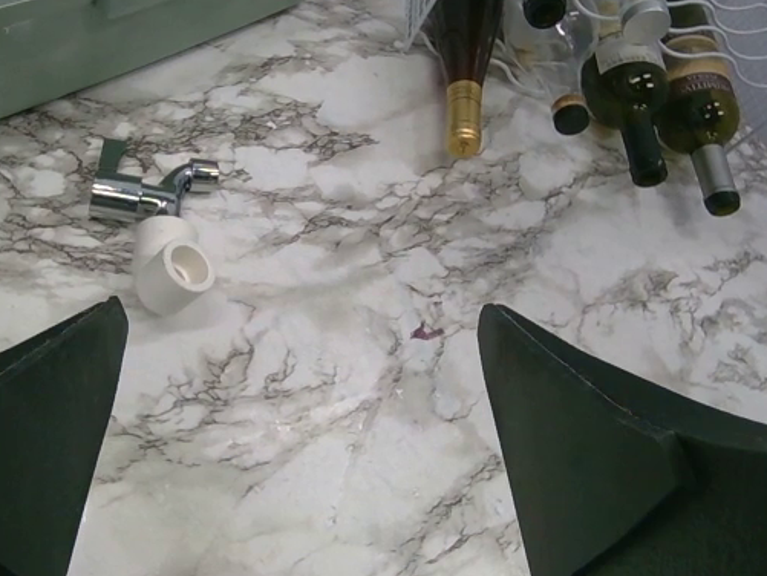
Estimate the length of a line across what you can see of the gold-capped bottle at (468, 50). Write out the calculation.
Physical size ≈ 5.7 cm
Edge pixels: (432, 45), (491, 54)
Apparent size = √((491 - 432)² + (54 - 45)²) = 60 px
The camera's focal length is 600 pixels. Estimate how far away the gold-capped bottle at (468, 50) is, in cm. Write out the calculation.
Distance from the camera = focal length × physical size / apparent size = 600 × 5.7 / 60 = 57.0 cm
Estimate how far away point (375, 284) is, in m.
0.431
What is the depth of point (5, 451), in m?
0.093
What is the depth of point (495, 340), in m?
0.138
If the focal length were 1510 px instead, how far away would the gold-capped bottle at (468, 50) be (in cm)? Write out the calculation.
Distance from the camera = focal length × physical size / apparent size = 1510 × 5.7 / 60 = 143.4 cm
